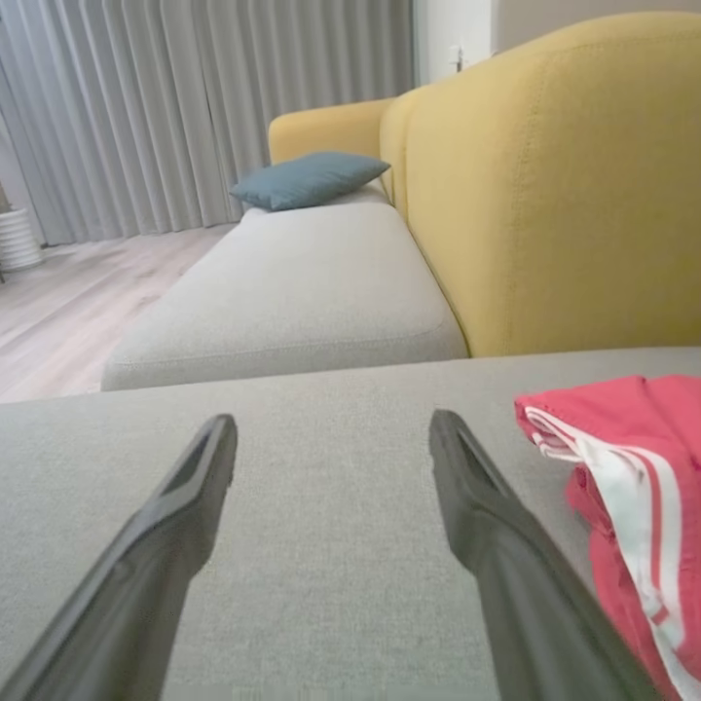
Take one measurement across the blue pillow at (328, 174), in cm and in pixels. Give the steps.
Real size ≈ 52.7 cm
Endpoints: (244, 201), (379, 159)
Size in the image = sqrt((379 - 244)^2 + (201 - 159)^2) = 141 px
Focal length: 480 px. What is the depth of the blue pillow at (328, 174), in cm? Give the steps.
Distance from the camera = focal length * real size / size in the image = 480 * 52.7 / 141 = 179.4 cm
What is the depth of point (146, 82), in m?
3.363
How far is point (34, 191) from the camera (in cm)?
377.1
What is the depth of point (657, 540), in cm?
20.4
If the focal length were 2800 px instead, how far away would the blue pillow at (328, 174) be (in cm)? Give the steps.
Distance from the camera = focal length * real size / size in the image = 2800 * 52.7 / 141 = 1046.5 cm
